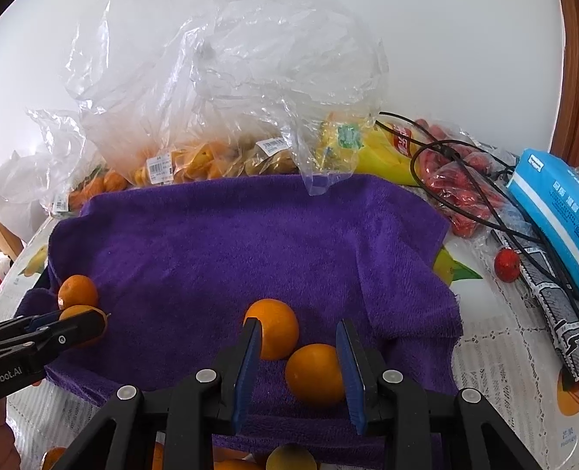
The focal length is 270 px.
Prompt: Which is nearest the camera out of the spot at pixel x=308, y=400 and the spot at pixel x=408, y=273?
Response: Between the spot at pixel x=308, y=400 and the spot at pixel x=408, y=273, the one more in the foreground is the spot at pixel x=308, y=400.

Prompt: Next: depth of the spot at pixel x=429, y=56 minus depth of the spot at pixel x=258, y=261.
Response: Seen from the camera, the spot at pixel x=429, y=56 lies further off than the spot at pixel x=258, y=261 by about 2.8 in.

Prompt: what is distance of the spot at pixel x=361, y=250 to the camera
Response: Relative to the camera, the spot at pixel x=361, y=250 sits at a depth of 7.5 in.

